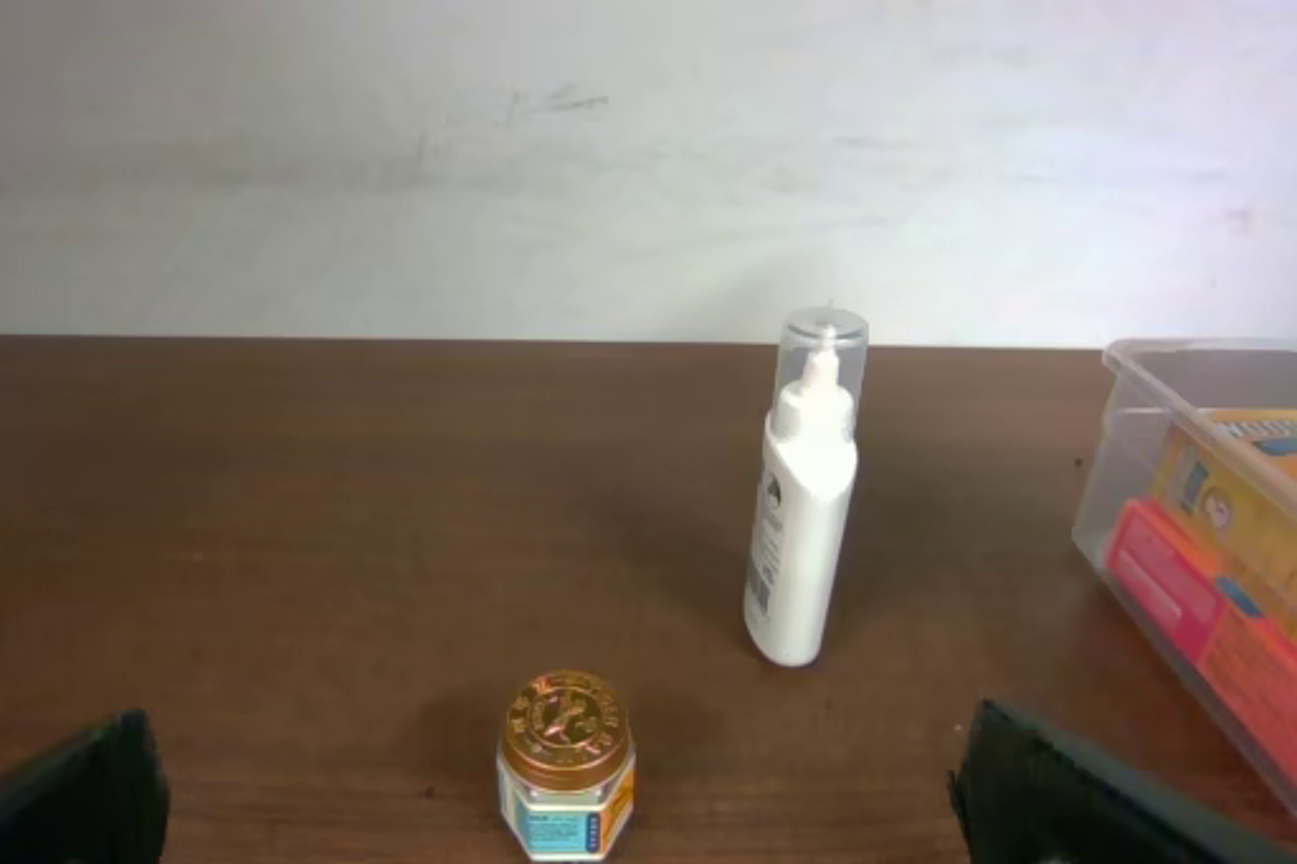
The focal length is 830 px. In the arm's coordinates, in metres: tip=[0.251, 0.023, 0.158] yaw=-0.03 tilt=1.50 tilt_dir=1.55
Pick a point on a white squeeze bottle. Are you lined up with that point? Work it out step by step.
White squeeze bottle: pixel (811, 459)
Where the gripper would land if lowered vertically: below the image
Gap right in the image ≈ 0.084 m
Gap up in the image ≈ 0.191 m
Image right, in the arm's axes = (cos(yaw), sin(yaw)) = (cos(-0.03), sin(-0.03)) = (1.000, -0.030)
Image up, in the arm's axes = (-sin(yaw), cos(yaw)) = (0.030, 1.000)
Move = gap right · image right + gap up · image up = 0.084 · (1.000, -0.030) + 0.191 · (0.030, 1.000) = (0.090, 0.188) m
Target = tip + move = (0.251, 0.023) + (0.090, 0.188) = (0.341, 0.211) m
Distance to move = √(0.090² + 0.188²) = 0.208 m
Lined up (within 0.02 m)? 0.208 ≥ 0.02, so no
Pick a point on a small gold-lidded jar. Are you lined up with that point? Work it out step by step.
Small gold-lidded jar: pixel (563, 761)
Where the gripper would land if lowered vertically: below the image
Gap right in the image ≈ -0.004 m
Gap up in the image ≈ 0.102 m
Image right, in the arm's axes = (cos(yaw), sin(yaw)) = (cos(-0.03), sin(-0.03)) = (1.000, -0.030)
Image up, in the arm's axes = (-sin(yaw), cos(yaw)) = (0.030, 1.000)
Move = gap right · image right + gap up · image up = -0.004 · (1.000, -0.030) + 0.102 · (0.030, 1.000) = (-0.001, 0.102) m
Target = tip + move = (0.251, 0.023) + (-0.001, 0.102) = (0.250, 0.125) m
Distance to move = √((-0.001)² + 0.102²) = 0.102 m
Lined up (within 0.02 m)? 0.102 ≥ 0.02, so no
